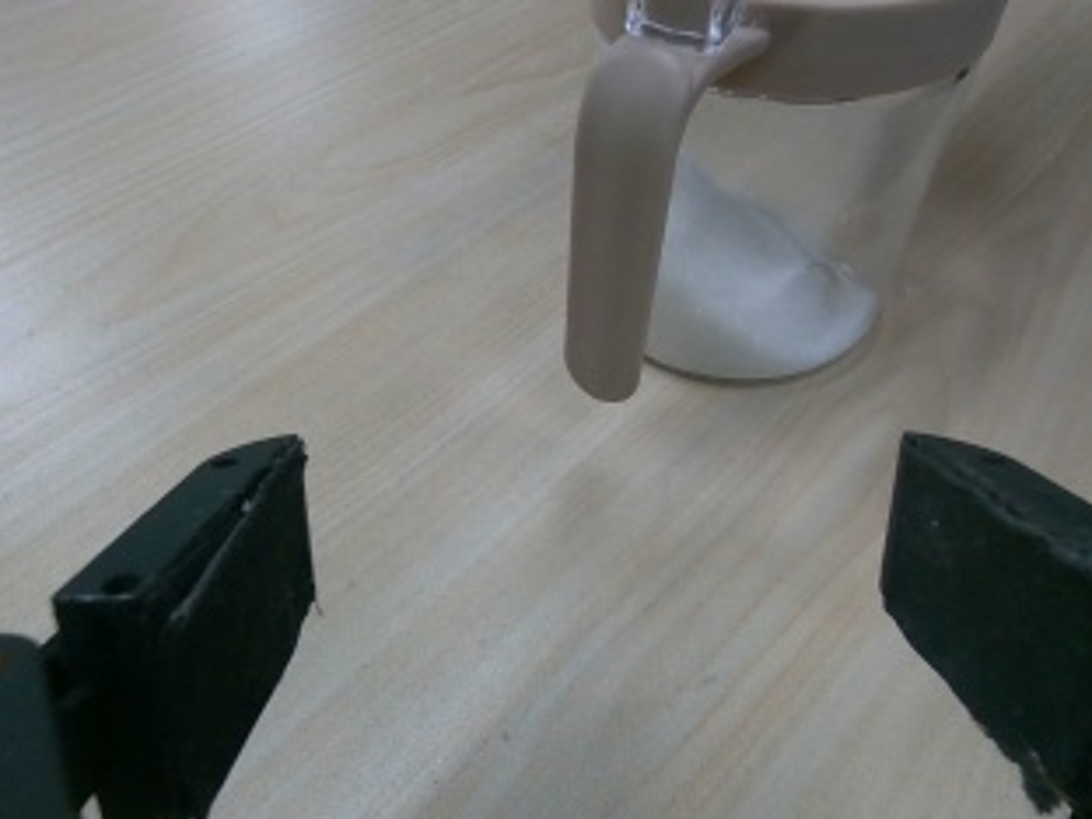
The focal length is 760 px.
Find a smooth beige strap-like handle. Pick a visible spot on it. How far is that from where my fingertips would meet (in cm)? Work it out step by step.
Where the fingertips would meet: pixel (607, 463), depth ≈ 11.2 cm
Smooth beige strap-like handle: pixel (656, 78), depth ≈ 11.8 cm
Ahead = object depth − fingertip depth = 11.8 − 11.2 = 0.6 cm
Right of the fingertips ≈ 0.8 cm
Down from the fingertips ≈ -6.0 cm
Straight-line distance = √(ahead² + right² + down²) = √(0.6² + 0.8² + (-6.0)²) = 6.1 cm
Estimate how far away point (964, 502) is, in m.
0.08
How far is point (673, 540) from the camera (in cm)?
16.5
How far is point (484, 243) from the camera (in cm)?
23.6
